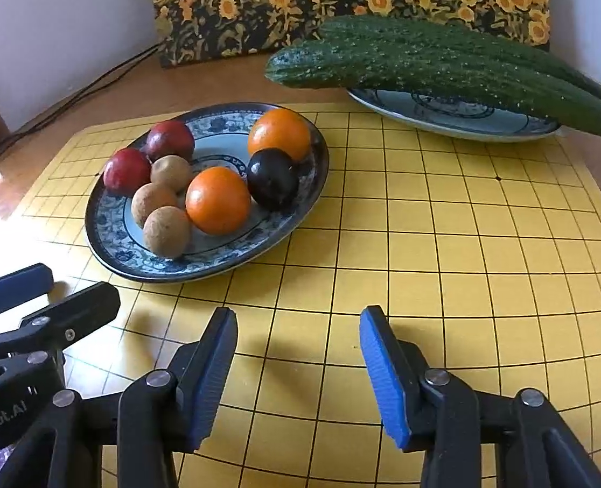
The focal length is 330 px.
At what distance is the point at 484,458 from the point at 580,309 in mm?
85

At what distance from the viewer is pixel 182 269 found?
144mm

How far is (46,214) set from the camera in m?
0.20

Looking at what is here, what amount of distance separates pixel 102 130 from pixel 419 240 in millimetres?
298

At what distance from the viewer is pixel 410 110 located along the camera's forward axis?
0.21 m

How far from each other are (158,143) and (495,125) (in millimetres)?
220

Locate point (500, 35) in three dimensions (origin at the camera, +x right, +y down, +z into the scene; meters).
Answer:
(0.229, -0.234, 0.270)

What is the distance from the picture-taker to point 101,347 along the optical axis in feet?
0.43

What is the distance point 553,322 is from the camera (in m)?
0.11

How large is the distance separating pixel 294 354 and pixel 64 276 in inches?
5.69

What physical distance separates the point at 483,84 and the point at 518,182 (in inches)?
2.46

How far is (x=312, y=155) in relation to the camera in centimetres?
17.4

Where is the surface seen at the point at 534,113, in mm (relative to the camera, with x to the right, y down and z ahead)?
(143, -77, 153)

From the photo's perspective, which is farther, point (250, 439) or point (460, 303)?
point (460, 303)

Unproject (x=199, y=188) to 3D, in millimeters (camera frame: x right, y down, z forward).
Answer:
(-46, -25, 144)

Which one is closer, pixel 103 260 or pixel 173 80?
pixel 103 260

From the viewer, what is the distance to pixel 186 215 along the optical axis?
5.76 inches

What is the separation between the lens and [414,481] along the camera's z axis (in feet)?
0.29

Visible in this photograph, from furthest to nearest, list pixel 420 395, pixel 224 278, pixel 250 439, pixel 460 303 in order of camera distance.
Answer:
pixel 224 278 > pixel 460 303 > pixel 250 439 > pixel 420 395

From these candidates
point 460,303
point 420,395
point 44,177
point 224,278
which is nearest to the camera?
point 420,395

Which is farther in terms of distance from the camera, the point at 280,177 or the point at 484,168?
the point at 484,168

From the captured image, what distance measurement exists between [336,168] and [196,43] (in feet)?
0.93

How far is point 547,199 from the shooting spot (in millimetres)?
156
